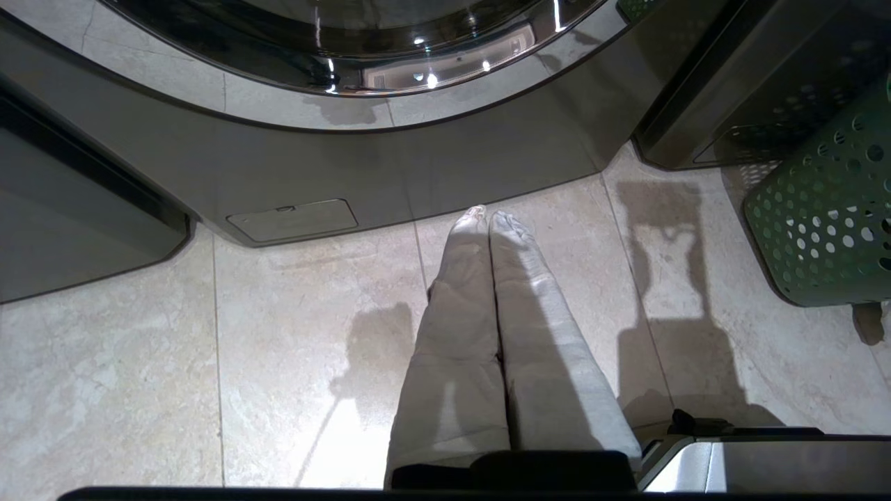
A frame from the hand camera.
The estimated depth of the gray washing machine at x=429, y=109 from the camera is 45.3 centimeters.
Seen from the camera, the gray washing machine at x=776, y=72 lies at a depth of 54.9 centimeters.
